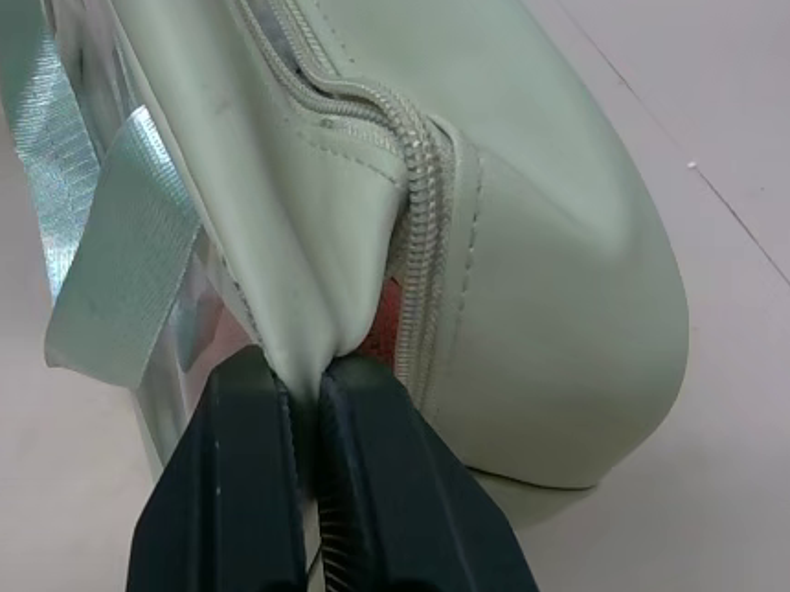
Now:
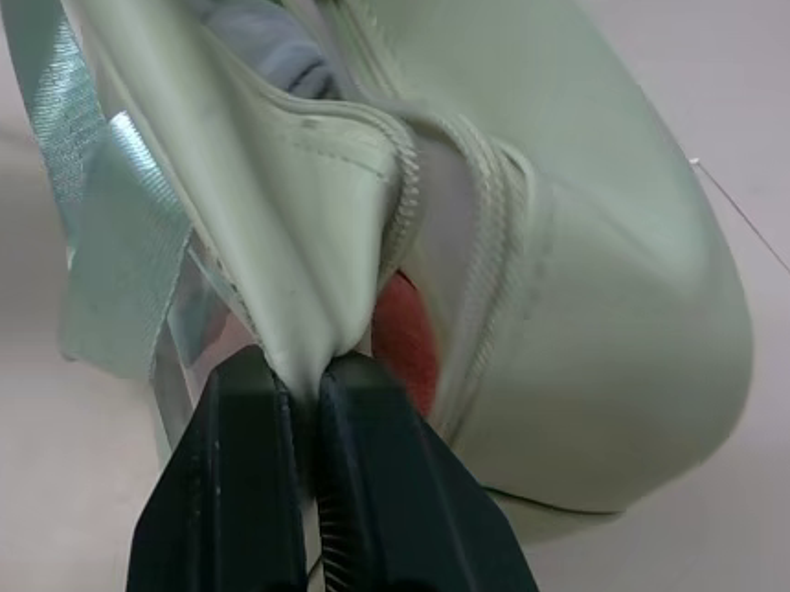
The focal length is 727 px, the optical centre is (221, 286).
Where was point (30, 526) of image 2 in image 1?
[27, 519]
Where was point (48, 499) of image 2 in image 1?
[46, 492]
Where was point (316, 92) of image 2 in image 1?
hidden
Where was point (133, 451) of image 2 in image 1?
[130, 446]
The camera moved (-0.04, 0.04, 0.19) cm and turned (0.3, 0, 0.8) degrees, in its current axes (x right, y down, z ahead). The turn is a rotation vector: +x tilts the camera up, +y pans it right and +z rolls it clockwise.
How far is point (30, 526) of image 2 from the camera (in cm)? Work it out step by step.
In image 1: (27, 519)
Lens distortion: small
Corrected for the turn = (27, 519) rotated by (-0.3, 0, -0.8) degrees = (30, 526)
Disparity in x = 30 - 30 = 0 px, too small to triangulate
Depth: about 21.3 cm
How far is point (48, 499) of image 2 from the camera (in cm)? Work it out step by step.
In image 1: (46, 492)
Lens distortion: small
Corrected for the turn = (46, 492) rotated by (-0.3, 0, -0.8) degrees = (49, 499)
Disparity in x = 49 - 48 = 1 px, too small to triangulate
Depth: about 21.7 cm
